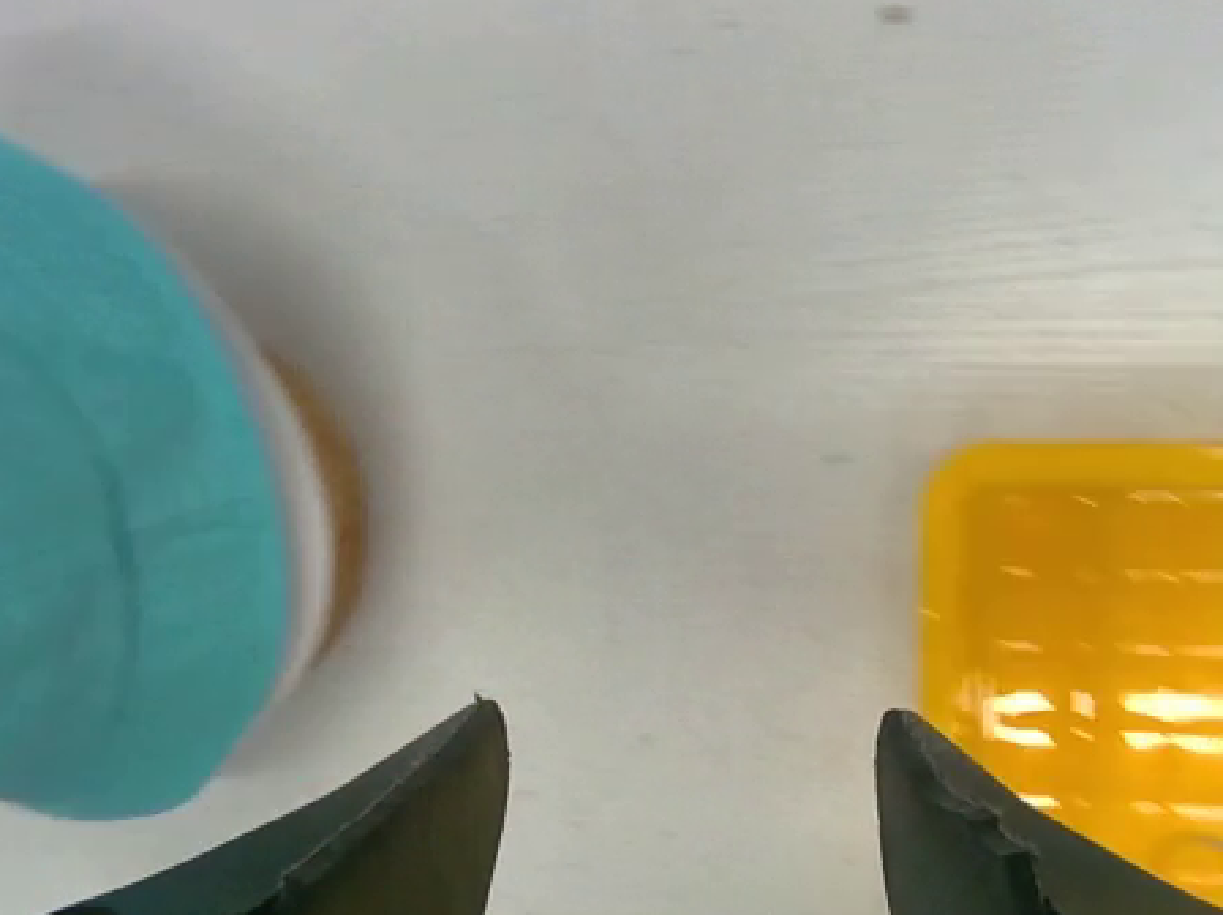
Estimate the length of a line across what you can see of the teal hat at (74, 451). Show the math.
True size: about 20.5 cm
Edges: (74, 181), (74, 815)
Size in the image = 815 - 181 = 634 px
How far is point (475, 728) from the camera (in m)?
0.138
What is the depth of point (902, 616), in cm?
37.5
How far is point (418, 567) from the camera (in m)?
0.424
